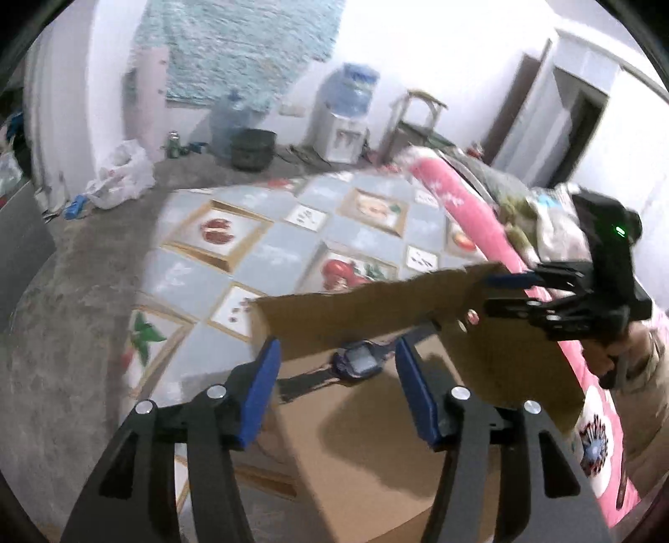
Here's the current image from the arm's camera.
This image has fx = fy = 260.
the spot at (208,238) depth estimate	33 centimetres
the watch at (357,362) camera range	24 centimetres
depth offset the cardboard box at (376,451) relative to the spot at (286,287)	-11 centimetres
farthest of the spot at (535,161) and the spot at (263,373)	the spot at (535,161)
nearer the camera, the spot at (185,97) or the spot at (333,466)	the spot at (333,466)
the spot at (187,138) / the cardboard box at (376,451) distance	199 centimetres
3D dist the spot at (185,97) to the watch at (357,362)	189 centimetres
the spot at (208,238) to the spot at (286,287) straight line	14 centimetres
